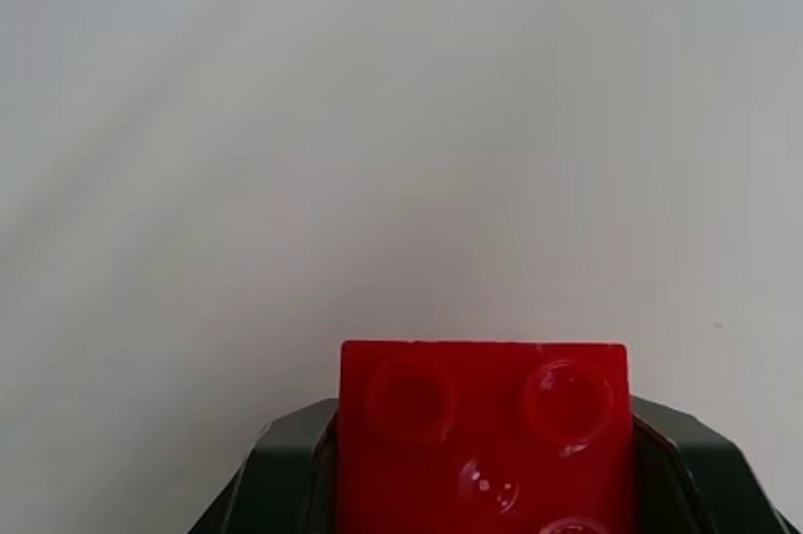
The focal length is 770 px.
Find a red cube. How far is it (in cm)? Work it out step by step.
Position in the image: (482, 490)
Edge pixels: (338, 491), (634, 494)
Apparent span = sqrt((634 - 338)^2 + (494 - 491)^2) = 296 px
Physical span: about 3.1 cm
Distance from the camera = focal length * physical span / apparent span = 770 * 3.1 / 296 = 8.1 cm
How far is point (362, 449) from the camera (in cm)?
8.1
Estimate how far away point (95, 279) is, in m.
0.120
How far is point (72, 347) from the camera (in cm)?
11.6
